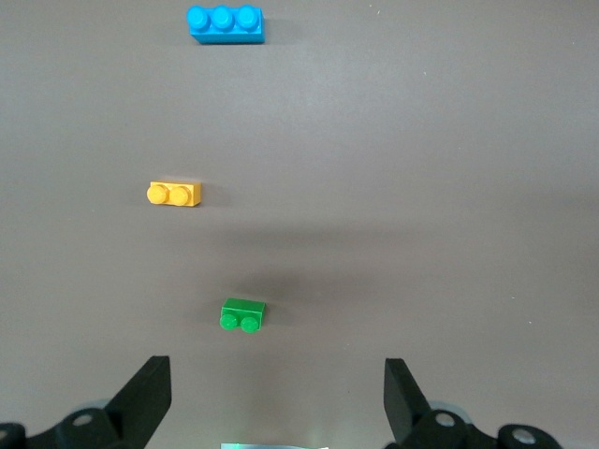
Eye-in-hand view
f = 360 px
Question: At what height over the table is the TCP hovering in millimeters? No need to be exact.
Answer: 397

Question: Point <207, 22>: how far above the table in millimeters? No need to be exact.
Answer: 47

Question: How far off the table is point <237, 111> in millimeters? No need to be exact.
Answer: 0

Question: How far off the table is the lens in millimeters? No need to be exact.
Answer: 544

